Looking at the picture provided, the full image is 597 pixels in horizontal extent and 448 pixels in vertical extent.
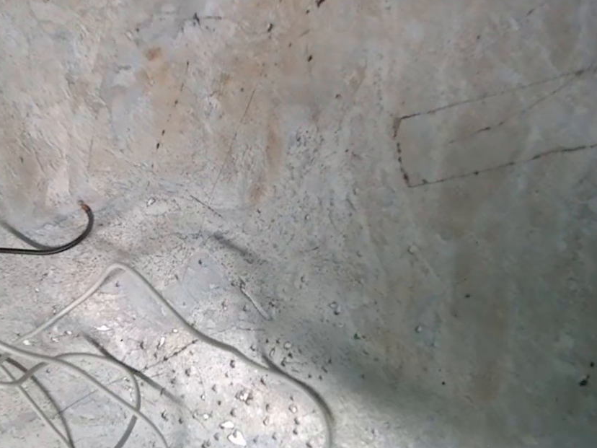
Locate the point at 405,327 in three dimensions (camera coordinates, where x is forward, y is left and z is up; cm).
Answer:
(14.6, -2.9, -2.8)

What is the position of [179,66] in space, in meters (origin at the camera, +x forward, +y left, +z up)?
(0.153, 0.039, 0.047)

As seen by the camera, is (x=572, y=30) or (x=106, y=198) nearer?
(x=572, y=30)

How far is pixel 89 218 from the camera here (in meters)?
0.16

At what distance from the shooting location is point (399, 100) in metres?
0.14

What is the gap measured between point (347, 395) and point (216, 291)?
1.94 inches

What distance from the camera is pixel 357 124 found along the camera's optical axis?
0.15 metres

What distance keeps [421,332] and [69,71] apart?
139 mm

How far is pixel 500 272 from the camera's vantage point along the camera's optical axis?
5.56 inches

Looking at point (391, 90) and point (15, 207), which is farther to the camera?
point (15, 207)

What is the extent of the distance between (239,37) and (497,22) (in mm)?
70

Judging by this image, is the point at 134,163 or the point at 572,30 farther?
the point at 134,163

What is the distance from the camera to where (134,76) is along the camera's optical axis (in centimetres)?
15.6

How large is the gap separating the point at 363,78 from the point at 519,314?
73mm

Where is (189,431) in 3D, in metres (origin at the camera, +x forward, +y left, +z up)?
(0.158, 0.037, -0.065)

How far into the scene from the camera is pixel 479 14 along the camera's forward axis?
0.458 feet

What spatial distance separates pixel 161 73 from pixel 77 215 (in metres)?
0.06

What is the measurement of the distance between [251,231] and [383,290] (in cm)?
4.2

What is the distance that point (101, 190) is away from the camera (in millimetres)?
160

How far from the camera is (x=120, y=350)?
161mm

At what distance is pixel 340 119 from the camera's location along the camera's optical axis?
14.6cm
